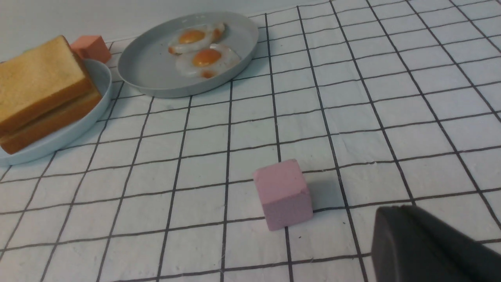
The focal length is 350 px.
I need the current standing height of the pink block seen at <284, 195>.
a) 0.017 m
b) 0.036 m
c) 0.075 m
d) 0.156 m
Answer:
b
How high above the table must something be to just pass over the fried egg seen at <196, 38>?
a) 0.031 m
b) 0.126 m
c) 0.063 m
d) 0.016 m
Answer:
d
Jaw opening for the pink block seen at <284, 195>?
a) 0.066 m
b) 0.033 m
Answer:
b
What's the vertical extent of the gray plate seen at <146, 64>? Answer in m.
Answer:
0.018 m
